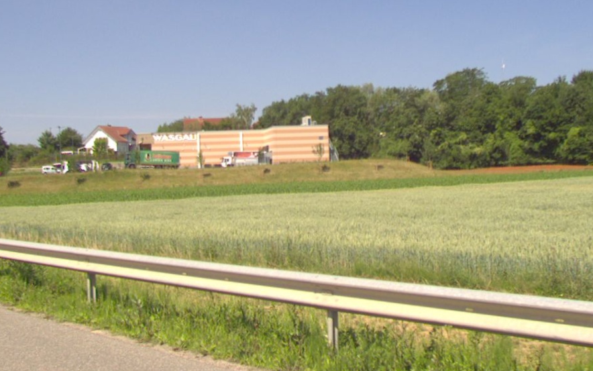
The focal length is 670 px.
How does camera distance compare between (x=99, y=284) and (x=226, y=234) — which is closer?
(x=99, y=284)

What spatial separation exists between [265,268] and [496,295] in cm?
617

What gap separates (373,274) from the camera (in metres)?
14.4

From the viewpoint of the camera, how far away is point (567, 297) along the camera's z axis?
38.9ft

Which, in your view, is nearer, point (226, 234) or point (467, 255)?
point (467, 255)

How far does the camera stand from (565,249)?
13220mm

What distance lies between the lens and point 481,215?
23.9m

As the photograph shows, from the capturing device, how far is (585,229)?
17589 mm

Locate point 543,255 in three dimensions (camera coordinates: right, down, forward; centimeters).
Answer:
(472, 129, 1299)

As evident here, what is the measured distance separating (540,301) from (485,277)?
1.80 m

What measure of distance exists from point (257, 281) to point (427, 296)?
406 centimetres

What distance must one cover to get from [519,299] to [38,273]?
27.4 ft

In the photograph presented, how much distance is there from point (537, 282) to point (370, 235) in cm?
579

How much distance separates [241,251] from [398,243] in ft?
16.1

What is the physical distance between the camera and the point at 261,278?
1547cm

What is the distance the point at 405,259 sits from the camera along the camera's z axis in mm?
14263

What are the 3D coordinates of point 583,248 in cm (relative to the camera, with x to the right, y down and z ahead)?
(562, 120, 1334)

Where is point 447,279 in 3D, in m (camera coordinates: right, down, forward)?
(2.97, 1.80, 13.38)

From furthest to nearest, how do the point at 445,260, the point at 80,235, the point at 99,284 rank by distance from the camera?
the point at 80,235
the point at 445,260
the point at 99,284

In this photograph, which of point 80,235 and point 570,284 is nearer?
point 570,284

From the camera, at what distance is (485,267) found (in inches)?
534

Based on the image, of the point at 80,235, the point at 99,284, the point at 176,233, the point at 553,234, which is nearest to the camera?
the point at 99,284

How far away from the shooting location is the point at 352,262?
15.7 meters
